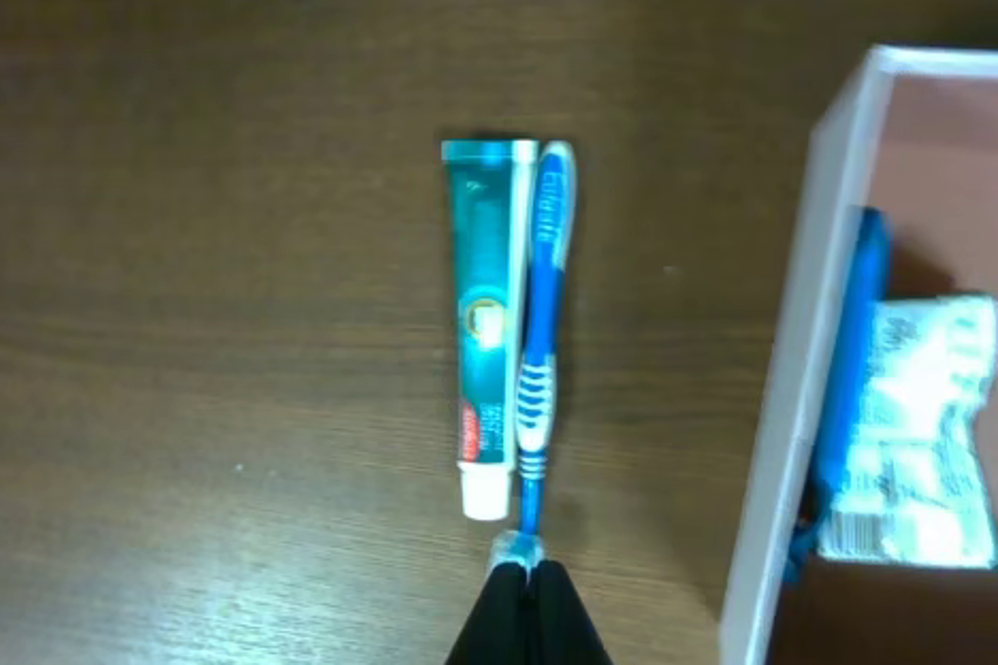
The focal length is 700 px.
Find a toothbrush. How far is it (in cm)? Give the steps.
Location: (557, 171)
Endpoints: (521, 531), (560, 141)
Apparent size = √((560 - 521)² + (531 - 141)²) = 392 px
True size ≈ 15.4 cm
Depth = focal length · true size / apparent size = 700 · 15.4 / 392 = 27.5 cm
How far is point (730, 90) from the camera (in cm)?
25.0
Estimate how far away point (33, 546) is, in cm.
35.5
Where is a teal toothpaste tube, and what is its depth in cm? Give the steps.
Location: (489, 167)
Endpoints: (489, 141), (489, 518)
Apparent size = 518 - 141 = 377 px
True size ≈ 14.6 cm
Depth = focal length · true size / apparent size = 700 · 14.6 / 377 = 27.1 cm
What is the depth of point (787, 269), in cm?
25.1
